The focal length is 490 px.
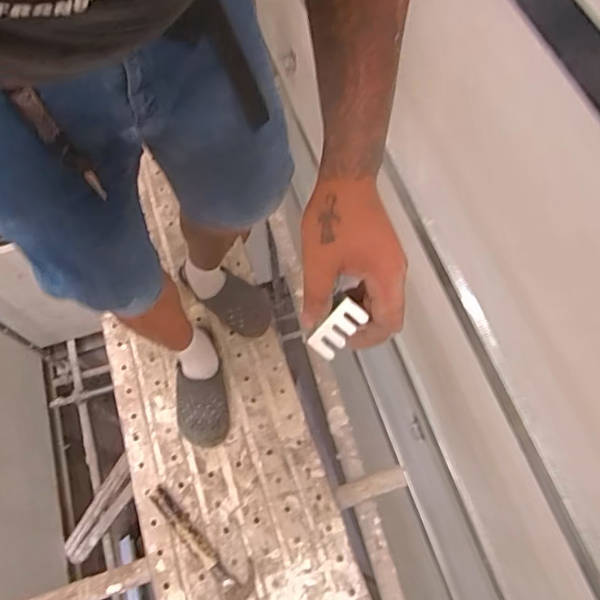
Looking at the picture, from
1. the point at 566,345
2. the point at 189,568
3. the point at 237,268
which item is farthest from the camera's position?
the point at 237,268

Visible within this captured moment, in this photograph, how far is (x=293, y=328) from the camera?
1.873 m

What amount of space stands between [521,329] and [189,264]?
0.753 meters

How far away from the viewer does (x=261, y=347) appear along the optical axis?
117.8 cm

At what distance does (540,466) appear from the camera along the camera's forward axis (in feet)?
2.120

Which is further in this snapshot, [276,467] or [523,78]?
[276,467]

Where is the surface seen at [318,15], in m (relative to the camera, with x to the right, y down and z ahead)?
(0.014, -0.216, 0.371)

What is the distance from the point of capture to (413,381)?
1105 mm

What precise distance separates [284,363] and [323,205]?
0.818 meters

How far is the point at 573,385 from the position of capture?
0.680m

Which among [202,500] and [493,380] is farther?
[202,500]

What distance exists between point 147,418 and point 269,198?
2.080ft

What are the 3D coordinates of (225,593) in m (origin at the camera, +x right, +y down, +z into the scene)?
(-0.144, 0.567, 0.956)

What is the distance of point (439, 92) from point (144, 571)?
1090mm

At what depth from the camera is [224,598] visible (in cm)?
95.7

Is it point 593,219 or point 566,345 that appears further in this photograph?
point 566,345

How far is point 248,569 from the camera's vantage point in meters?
0.984

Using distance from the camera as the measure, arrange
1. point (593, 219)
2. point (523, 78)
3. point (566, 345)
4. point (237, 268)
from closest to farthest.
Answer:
point (593, 219) < point (523, 78) < point (566, 345) < point (237, 268)

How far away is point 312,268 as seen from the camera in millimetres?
387

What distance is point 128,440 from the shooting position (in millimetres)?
1091

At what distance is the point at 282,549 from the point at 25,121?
88.7 centimetres

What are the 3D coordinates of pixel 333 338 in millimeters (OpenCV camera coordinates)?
(28, 32, 410)

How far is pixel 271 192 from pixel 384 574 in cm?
86.6
